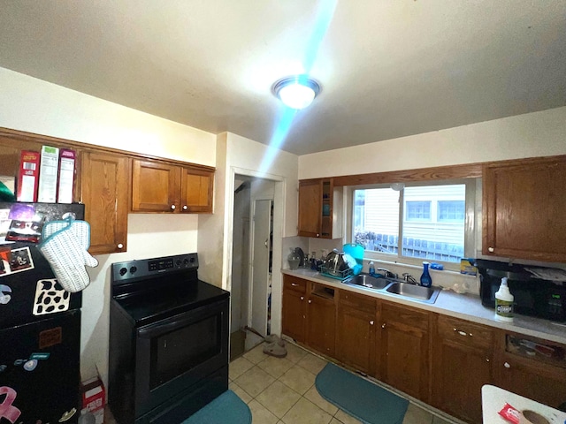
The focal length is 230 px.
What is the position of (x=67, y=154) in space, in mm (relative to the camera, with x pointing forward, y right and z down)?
(1437, -1343, -361)

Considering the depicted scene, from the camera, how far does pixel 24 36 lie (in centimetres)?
108

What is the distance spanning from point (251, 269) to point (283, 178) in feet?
4.53

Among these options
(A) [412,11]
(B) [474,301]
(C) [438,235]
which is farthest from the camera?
(C) [438,235]

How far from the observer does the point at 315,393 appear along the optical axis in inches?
80.1

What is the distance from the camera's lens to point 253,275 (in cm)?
326

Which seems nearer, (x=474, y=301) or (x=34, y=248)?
(x=34, y=248)

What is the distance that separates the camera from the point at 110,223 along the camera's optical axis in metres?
1.64

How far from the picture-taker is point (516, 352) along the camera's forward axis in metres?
1.57

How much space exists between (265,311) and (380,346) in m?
1.45

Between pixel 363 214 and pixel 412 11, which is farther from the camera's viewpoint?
pixel 363 214

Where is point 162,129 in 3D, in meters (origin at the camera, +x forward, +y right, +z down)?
(2.01, -1.05, -0.72)

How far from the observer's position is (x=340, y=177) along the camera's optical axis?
274 cm

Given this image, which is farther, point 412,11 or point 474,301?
point 474,301

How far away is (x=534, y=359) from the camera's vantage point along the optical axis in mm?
1513

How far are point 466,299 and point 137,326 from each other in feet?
8.52

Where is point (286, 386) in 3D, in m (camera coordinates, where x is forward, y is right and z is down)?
(2.12, 0.03, 1.61)

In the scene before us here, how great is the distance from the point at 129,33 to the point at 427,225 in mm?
2875

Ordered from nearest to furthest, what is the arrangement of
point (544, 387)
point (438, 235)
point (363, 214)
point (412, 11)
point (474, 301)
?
point (412, 11) → point (544, 387) → point (474, 301) → point (438, 235) → point (363, 214)

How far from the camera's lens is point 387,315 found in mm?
2086

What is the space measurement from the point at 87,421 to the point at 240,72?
251 centimetres

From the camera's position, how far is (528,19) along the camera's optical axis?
0.93 metres

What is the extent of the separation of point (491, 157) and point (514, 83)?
0.70 metres
